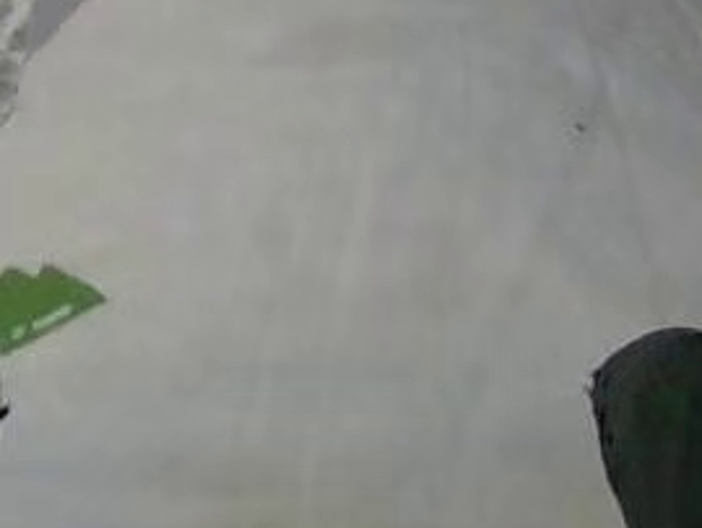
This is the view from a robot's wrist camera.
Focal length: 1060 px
the spot at (230,482) vs the spot at (53,313) nearer ... the spot at (230,482)
greater camera distance (the spot at (672,14), the spot at (139,375)) ... the spot at (672,14)
measured distance the spot at (139,420) to the spot at (53,313) ... 1.4 inches
range to the spot at (183,329) ... 8.0 inches
